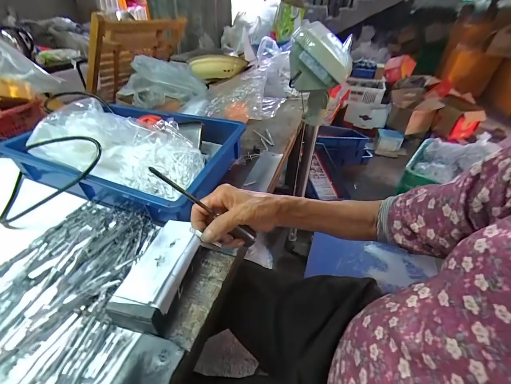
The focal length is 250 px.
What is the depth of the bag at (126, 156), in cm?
48.8
